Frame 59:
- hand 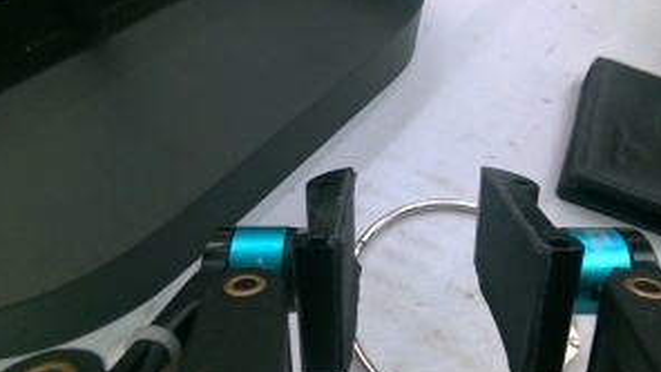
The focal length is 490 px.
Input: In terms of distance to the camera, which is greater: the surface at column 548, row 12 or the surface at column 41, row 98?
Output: The surface at column 548, row 12
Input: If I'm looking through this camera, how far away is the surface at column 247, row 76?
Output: About 24.8 cm
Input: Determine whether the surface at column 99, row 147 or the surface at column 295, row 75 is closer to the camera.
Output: The surface at column 99, row 147
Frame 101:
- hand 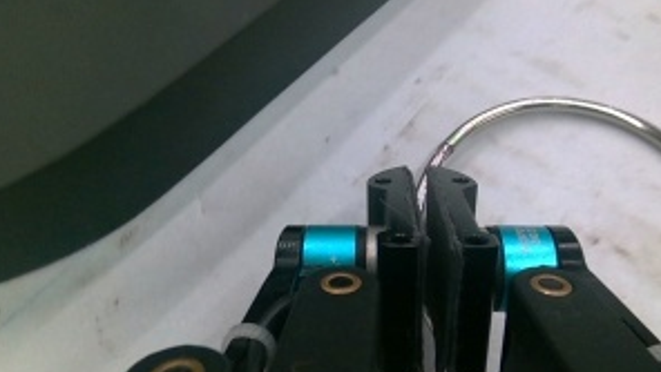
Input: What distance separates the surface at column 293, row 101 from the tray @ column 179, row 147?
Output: About 3.4 cm
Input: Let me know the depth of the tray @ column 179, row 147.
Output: About 11.6 cm
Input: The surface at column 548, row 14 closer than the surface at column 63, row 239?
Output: Nope
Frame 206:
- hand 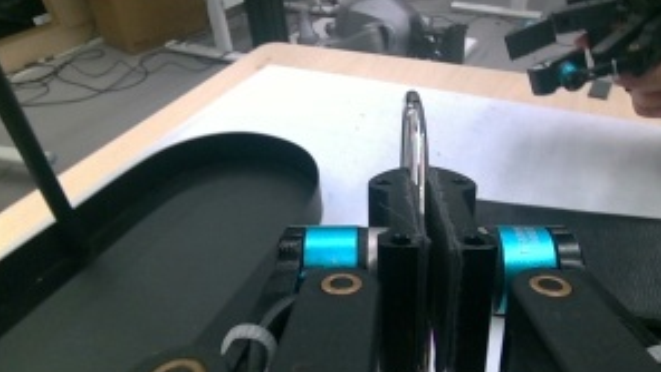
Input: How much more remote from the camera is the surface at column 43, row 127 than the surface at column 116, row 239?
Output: About 153.6 cm
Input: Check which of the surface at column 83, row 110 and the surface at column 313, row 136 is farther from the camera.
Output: The surface at column 83, row 110
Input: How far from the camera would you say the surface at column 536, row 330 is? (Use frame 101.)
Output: About 6.3 cm
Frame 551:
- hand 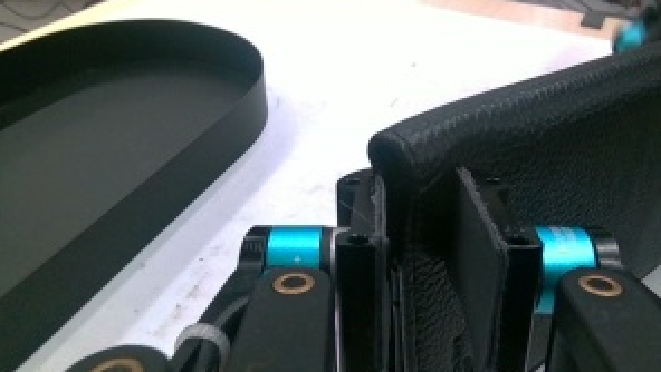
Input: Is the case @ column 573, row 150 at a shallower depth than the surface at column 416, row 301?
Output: Nope
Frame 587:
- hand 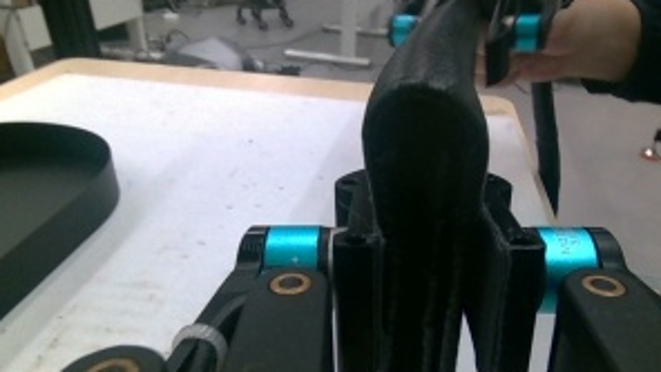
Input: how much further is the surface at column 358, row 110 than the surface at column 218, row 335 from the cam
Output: About 43.3 cm
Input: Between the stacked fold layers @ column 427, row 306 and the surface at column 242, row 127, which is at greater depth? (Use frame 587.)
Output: The surface at column 242, row 127
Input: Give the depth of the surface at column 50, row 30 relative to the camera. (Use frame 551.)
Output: About 44.9 cm
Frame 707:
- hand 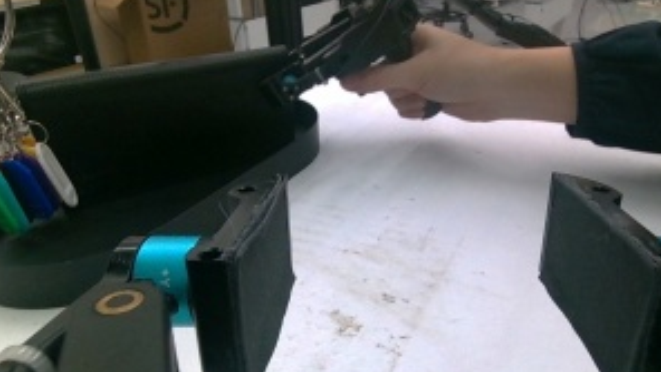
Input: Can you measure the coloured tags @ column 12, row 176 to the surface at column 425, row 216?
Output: About 26.8 cm
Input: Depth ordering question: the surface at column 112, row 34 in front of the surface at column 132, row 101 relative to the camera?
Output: Nope
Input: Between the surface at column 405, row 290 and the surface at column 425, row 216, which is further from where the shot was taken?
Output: The surface at column 425, row 216
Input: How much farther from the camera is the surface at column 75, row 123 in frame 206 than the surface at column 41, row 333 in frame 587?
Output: 166.5 cm
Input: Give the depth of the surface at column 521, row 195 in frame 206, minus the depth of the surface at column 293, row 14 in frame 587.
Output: -342.4 cm
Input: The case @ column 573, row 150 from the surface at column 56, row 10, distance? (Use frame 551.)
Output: About 248.4 cm
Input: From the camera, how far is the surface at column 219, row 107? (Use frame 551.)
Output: About 30.4 cm
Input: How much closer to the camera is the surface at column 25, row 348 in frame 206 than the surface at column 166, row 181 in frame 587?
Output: 7.6 cm
